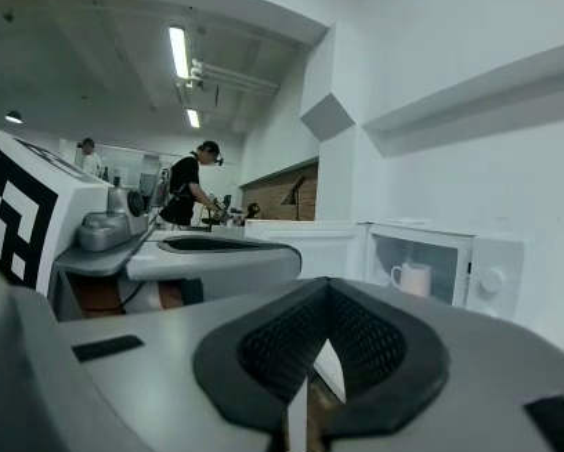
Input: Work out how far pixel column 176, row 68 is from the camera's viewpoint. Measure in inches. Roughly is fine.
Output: The camera is 100in from pixel column 176, row 68.
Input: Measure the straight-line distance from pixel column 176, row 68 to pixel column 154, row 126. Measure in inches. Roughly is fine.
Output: I'd say 129in.
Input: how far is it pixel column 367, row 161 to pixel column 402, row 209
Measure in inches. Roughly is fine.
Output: approx 12in
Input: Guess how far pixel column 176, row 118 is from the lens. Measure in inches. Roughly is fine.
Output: Pixel column 176, row 118 sits about 205in away.
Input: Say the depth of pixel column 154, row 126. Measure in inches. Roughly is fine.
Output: I'd say 203in.
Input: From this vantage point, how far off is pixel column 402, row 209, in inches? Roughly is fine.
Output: Pixel column 402, row 209 sits about 34in away.
